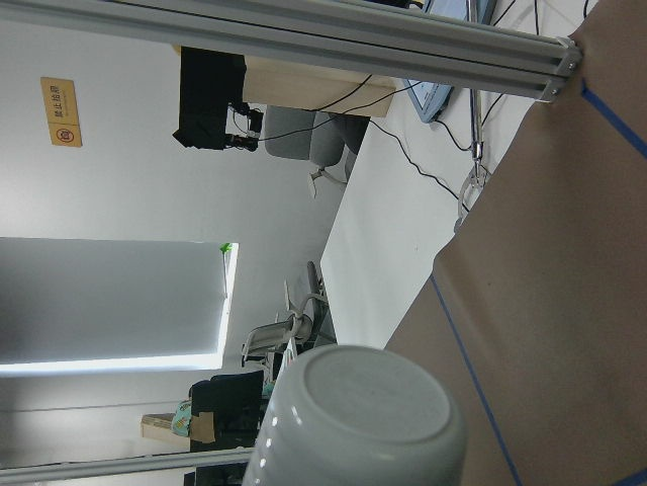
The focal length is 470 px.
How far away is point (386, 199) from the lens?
1270 mm

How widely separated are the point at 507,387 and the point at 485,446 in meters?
0.11

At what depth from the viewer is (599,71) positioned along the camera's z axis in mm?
503

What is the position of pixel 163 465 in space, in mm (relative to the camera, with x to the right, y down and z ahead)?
(-428, 592, 1237)

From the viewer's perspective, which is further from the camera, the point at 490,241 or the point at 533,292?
the point at 490,241

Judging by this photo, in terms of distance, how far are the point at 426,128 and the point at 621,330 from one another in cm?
69.8

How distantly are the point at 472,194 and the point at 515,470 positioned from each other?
0.48 meters

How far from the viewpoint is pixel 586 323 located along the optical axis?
51.4 cm

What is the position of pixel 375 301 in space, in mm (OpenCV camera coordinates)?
(144, 169, 1326)

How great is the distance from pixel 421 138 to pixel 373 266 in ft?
1.33

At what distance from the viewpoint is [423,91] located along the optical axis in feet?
3.41

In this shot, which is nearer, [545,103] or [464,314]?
[545,103]

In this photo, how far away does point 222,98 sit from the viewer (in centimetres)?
117.4

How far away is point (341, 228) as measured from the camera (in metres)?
1.62

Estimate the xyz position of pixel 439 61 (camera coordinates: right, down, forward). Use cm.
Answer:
(12.1, -19.0, 49.3)

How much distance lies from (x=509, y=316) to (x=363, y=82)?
78.8 centimetres

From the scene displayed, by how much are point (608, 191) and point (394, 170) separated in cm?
75.5

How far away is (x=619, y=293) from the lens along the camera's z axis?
477mm

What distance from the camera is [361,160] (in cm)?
145.8

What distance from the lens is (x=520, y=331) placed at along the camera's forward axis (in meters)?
0.61

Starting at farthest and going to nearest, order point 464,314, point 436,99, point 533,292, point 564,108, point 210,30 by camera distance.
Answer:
point 436,99
point 464,314
point 533,292
point 564,108
point 210,30

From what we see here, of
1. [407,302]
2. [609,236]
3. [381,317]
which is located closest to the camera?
[609,236]
